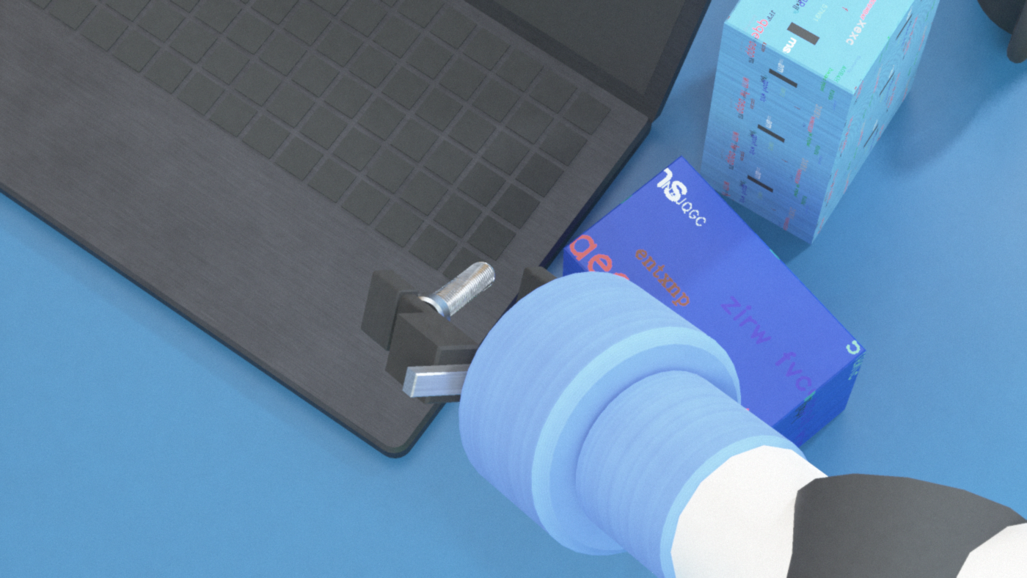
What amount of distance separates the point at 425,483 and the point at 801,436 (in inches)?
6.57

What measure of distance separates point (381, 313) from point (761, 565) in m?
0.193

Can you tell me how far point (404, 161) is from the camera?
47.27 inches

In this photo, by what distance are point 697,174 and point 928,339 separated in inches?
5.61

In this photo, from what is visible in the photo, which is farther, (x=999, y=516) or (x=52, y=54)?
(x=52, y=54)

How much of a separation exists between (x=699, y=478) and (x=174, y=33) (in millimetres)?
535

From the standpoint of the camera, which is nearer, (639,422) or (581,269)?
(639,422)

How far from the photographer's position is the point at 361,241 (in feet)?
3.897

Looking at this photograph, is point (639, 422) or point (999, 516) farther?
point (639, 422)

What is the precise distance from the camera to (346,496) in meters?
1.157

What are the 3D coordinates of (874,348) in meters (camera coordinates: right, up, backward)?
(0.163, -0.027, -1.181)

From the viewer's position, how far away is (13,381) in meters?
1.177

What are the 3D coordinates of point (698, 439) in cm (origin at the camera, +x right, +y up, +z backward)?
(5.5, -4.5, -77.6)

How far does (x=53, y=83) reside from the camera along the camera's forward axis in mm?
1216

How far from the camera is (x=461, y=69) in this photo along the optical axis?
121.7 cm

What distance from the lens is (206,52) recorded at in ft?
4.008

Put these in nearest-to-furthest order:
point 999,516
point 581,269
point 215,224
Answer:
1. point 999,516
2. point 581,269
3. point 215,224

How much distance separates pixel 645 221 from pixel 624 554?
0.149 metres

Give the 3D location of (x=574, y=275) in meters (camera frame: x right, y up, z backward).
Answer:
(0.020, 0.004, -0.838)

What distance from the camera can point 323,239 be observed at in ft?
3.898

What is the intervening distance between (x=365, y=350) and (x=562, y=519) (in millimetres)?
366

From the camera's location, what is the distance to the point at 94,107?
1.212 meters

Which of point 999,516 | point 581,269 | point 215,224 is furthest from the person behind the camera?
point 215,224
